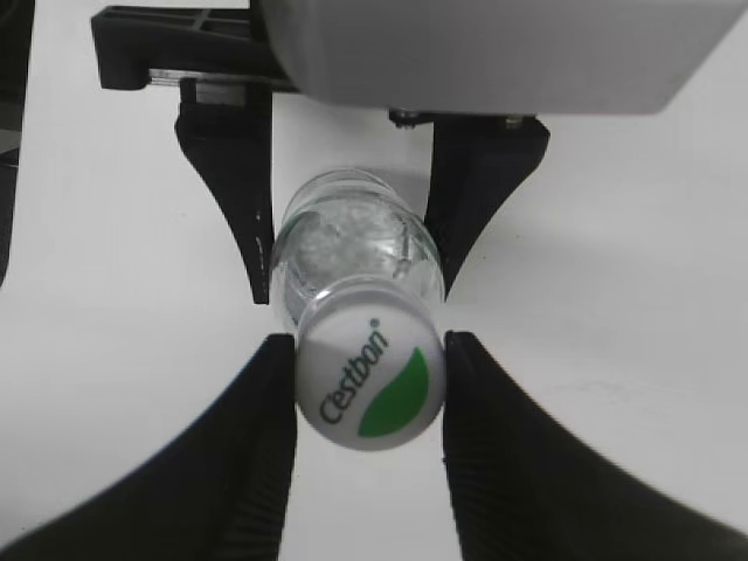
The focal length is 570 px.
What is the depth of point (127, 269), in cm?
27.5
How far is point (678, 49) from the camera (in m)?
0.081
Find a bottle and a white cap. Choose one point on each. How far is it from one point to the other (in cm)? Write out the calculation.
Bottle: at (357, 283), depth ≈ 12.0 cm
White cap: at (369, 355), depth ≈ 11.2 cm
Gap in the image plane ≈ 1.4 cm
Depth gap = 12.0 - 11.2 = 0.8 cm
Total distance = √(gap in the image plane² + depth gap²) = √(1.4² + 0.8²) = 1.6 cm
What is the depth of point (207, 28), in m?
0.149
